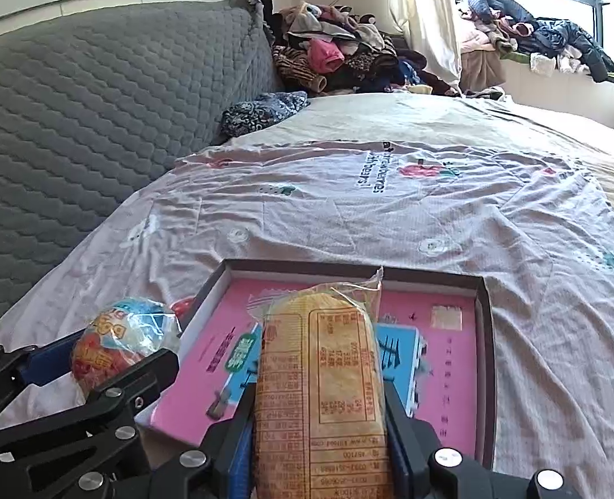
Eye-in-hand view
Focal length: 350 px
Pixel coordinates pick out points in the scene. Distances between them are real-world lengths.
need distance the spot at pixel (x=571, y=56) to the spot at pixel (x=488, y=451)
2.822 meters
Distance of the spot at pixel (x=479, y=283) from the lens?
0.331 meters
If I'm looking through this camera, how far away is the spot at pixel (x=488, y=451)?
0.191 meters
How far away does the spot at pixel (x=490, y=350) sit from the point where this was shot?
0.261 meters
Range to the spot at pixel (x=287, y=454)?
0.081 meters
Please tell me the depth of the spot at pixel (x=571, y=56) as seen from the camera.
1.690 meters
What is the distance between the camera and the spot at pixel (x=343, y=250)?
0.447 meters
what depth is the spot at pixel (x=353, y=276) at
0.386 meters
